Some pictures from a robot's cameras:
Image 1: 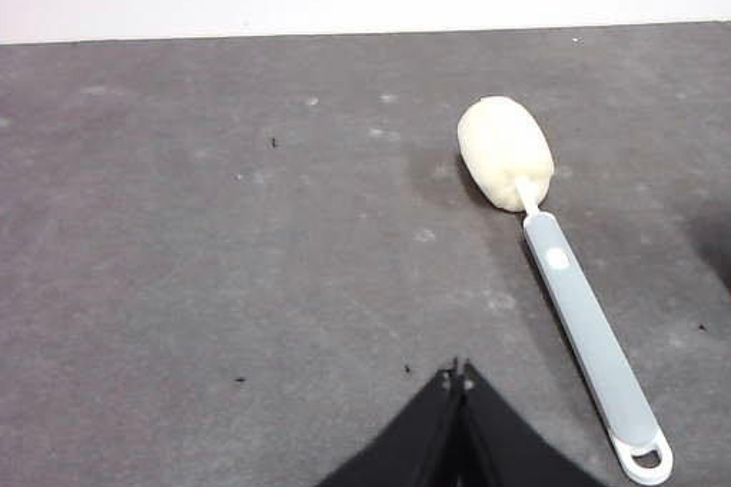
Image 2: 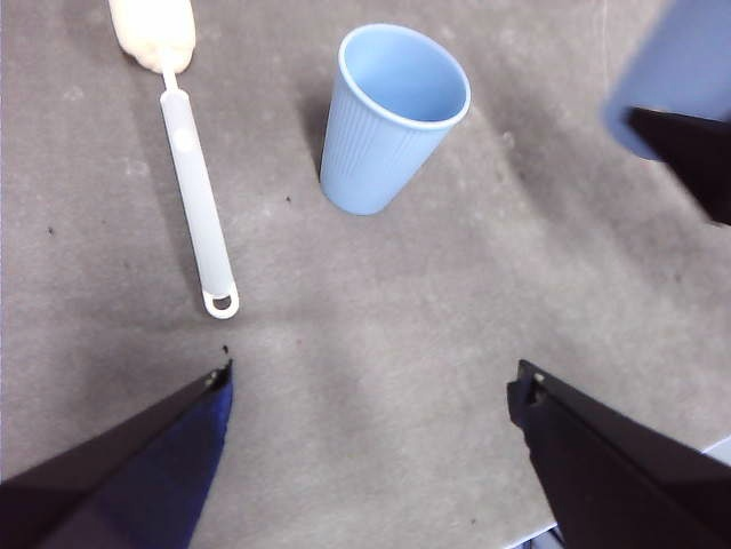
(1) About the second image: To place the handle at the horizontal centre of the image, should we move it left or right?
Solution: right
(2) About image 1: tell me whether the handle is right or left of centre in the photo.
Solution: right
